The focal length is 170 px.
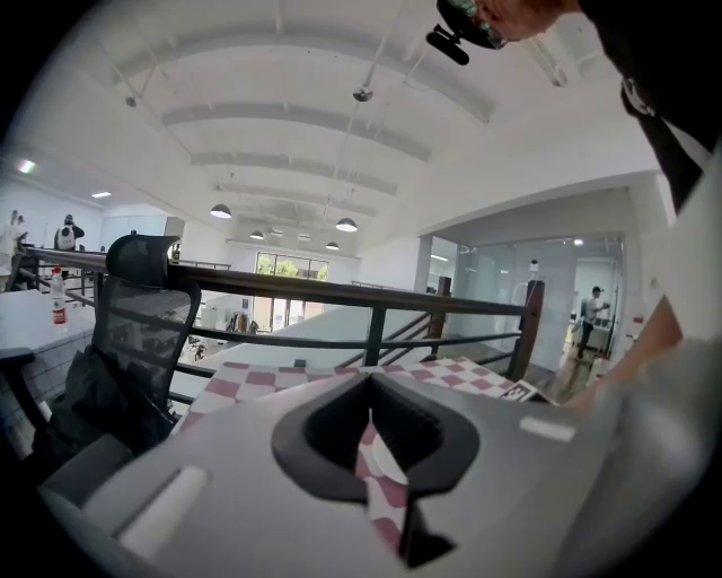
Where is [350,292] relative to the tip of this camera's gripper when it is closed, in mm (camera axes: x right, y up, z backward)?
(-58, 39, -508)

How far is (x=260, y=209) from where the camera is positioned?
5015 mm

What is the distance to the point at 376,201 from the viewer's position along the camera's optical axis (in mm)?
4666

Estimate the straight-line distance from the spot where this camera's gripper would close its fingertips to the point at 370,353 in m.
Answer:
0.609

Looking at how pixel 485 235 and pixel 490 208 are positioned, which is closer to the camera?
pixel 490 208

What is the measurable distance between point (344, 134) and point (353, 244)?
3.778m

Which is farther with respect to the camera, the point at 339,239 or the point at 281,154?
the point at 339,239

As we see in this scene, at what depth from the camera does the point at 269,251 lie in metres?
5.360

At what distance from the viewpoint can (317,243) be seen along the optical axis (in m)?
5.751

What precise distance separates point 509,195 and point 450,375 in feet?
6.736

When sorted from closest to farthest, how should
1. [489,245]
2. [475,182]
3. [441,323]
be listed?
[475,182], [441,323], [489,245]

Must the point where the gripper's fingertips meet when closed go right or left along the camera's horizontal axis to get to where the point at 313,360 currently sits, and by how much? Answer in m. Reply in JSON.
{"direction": "left", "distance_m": 0.647}

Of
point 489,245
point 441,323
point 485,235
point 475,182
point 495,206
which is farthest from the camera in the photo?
point 489,245

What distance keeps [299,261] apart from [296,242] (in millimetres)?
682

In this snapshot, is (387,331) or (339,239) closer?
(387,331)

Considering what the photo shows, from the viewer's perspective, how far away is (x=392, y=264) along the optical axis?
4453mm

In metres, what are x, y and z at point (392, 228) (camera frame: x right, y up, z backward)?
(0.737, 1.597, -4.311)

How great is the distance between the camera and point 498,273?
10.953ft

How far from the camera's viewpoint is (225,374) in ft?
1.235

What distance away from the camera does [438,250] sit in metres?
4.325

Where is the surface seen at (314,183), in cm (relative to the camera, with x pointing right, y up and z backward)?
(-132.1, 280.9, -400.5)

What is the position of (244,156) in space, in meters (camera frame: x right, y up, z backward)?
(-2.794, 3.105, -2.882)

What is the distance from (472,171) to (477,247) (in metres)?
2.531

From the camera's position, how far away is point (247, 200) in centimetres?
450.6

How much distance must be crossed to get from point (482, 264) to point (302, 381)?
4.644 meters

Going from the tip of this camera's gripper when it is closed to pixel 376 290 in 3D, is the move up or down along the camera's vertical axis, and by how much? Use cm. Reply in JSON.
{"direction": "up", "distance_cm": 4.7}

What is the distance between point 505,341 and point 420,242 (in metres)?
2.801
